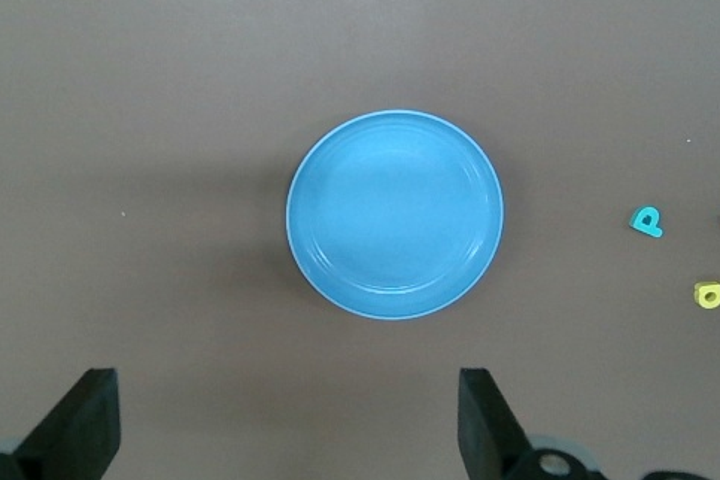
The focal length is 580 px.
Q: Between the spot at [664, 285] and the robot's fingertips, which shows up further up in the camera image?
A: The spot at [664, 285].
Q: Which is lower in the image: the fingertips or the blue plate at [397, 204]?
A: The fingertips.
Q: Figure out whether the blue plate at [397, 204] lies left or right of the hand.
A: Right.
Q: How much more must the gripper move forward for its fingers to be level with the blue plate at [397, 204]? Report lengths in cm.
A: 37.5 cm.
